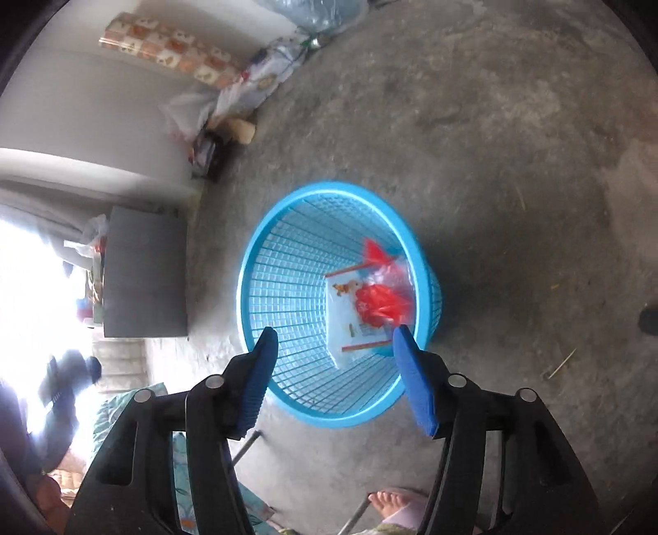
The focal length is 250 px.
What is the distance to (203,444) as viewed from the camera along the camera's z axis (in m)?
0.05

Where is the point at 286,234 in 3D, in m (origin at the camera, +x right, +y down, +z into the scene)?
(-0.081, -0.057, 0.407)

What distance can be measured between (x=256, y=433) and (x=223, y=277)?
1.789 feet

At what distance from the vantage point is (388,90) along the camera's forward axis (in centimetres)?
49.6

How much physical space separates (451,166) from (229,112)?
0.89 metres

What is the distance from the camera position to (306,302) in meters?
0.45

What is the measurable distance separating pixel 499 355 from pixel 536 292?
11.3 cm

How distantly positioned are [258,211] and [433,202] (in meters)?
0.53

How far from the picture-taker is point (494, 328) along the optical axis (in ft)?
1.09

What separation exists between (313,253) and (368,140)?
29.6 cm

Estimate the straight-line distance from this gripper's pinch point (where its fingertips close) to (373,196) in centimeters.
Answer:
18.1

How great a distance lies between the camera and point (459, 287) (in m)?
0.38

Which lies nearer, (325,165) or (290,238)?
(290,238)

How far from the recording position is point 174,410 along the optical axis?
0.06 m

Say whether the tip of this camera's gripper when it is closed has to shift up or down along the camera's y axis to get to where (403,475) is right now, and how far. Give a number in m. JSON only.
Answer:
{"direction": "down", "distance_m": 0.381}

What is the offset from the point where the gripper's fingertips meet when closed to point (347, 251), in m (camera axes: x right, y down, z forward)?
(0.020, -0.070, 0.333)

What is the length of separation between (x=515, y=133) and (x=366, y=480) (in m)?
0.77

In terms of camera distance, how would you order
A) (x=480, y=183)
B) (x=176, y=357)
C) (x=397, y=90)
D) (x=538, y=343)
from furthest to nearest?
1. (x=176, y=357)
2. (x=397, y=90)
3. (x=480, y=183)
4. (x=538, y=343)

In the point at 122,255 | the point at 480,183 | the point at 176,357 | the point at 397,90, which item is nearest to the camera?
the point at 480,183

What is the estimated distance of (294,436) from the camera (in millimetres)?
562

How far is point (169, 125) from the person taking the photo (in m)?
0.89

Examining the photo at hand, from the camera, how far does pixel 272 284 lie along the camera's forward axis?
0.41 meters

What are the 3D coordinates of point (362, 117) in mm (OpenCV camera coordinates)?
(63, -372, 538)

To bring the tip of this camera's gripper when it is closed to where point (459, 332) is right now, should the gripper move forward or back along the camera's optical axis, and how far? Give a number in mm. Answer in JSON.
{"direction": "forward", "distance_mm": 237}

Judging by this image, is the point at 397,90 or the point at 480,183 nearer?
the point at 480,183

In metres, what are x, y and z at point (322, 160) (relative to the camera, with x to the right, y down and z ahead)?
(-0.035, -0.276, 0.600)

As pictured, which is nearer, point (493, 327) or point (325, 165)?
point (493, 327)
